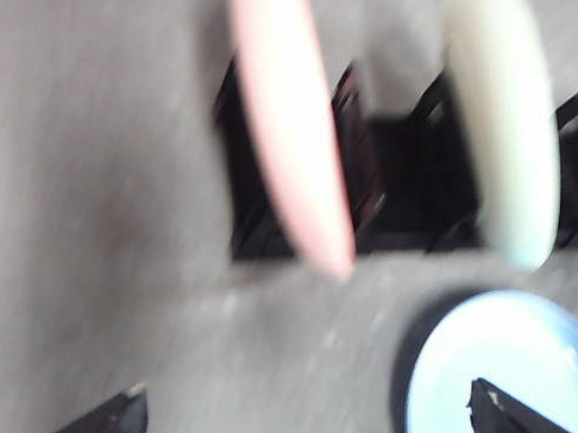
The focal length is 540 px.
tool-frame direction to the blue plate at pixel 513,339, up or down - Down
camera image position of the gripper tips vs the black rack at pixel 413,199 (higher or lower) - Lower
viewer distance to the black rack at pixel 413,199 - 42.6 cm
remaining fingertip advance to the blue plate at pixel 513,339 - 28.1 cm
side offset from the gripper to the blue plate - Right: 16.2 cm
